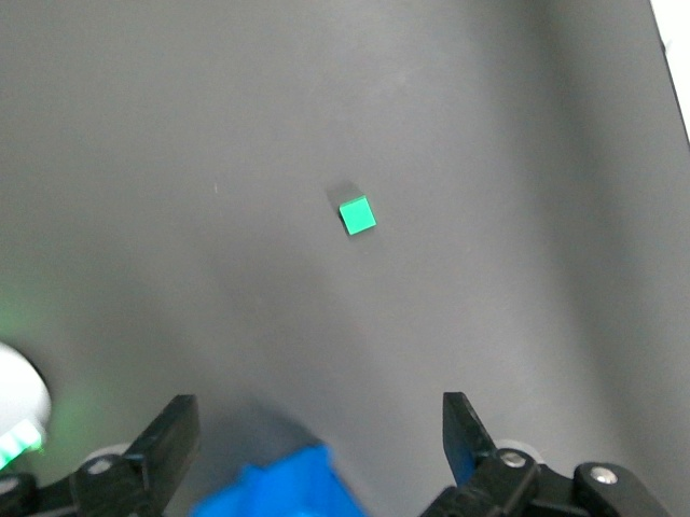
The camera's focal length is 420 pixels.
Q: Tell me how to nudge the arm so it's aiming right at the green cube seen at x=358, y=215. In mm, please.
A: Right 23 mm, up 90 mm.
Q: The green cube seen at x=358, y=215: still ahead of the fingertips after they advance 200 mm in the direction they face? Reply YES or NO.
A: YES.
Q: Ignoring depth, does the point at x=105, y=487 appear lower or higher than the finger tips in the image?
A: Lower.
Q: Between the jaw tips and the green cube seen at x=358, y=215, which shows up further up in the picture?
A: The green cube seen at x=358, y=215.
